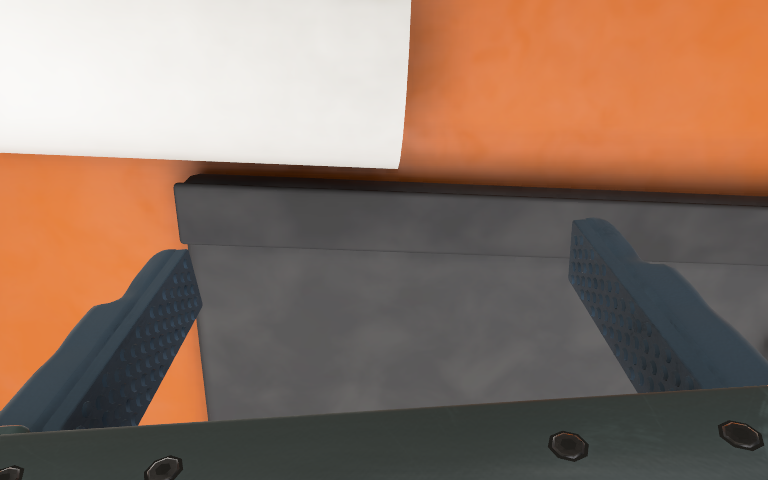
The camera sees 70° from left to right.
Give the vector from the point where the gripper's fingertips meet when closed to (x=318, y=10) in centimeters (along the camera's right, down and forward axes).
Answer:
(-2.5, -9.7, 5.3)

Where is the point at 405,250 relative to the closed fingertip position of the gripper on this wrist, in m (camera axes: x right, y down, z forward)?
(0.014, -0.001, 0.180)

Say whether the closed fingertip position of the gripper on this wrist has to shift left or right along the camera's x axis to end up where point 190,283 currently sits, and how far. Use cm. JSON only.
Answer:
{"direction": "left", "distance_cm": 5.5}

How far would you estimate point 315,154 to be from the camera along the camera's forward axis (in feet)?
0.837

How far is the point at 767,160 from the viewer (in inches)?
13.92

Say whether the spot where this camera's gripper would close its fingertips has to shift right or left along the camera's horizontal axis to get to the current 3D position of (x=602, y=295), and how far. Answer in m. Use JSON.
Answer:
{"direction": "right", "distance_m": 0.055}

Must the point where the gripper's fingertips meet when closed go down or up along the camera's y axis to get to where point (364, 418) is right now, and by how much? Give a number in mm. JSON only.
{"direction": "down", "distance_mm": 17}

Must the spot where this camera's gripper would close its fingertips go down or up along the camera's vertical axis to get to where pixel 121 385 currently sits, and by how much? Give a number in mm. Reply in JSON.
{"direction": "down", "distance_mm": 24}

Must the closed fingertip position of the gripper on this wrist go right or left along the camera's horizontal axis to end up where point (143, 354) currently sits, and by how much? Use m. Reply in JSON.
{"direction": "left", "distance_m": 0.055}

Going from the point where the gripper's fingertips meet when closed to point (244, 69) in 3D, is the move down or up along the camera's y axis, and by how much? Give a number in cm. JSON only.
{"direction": "up", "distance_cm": 7.6}

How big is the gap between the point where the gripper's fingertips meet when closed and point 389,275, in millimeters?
194

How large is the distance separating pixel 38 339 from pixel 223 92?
11.58 inches

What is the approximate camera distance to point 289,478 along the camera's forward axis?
6.7cm

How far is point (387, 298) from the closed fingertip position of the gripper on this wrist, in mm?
204

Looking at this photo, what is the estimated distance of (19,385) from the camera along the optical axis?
42.6 centimetres

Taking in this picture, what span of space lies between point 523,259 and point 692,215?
103 millimetres

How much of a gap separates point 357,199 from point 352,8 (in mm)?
130

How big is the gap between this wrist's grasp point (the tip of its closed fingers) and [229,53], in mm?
115

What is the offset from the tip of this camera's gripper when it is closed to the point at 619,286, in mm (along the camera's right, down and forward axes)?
(55, 4, -38)

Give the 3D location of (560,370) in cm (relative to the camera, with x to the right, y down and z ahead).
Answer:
(12.5, 9.2, 39.1)
